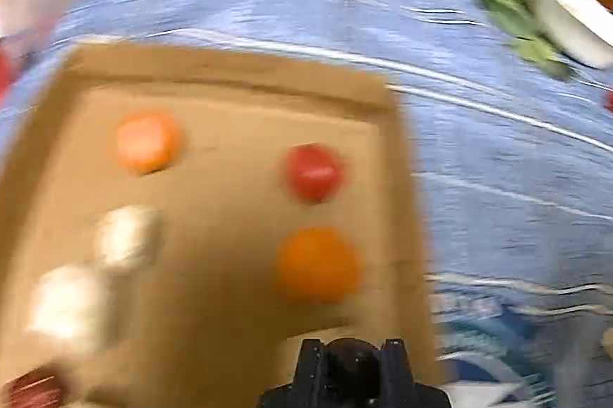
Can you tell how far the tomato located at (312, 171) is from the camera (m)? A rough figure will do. about 0.21 metres
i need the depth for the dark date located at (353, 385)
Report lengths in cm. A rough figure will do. about 11 centimetres
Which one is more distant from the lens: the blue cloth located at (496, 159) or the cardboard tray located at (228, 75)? the blue cloth
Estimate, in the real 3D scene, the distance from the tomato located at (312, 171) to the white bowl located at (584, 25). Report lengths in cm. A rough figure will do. about 34 centimetres
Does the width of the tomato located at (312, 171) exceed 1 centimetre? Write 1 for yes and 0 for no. 1
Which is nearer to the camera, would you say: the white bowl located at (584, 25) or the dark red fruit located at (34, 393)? the dark red fruit
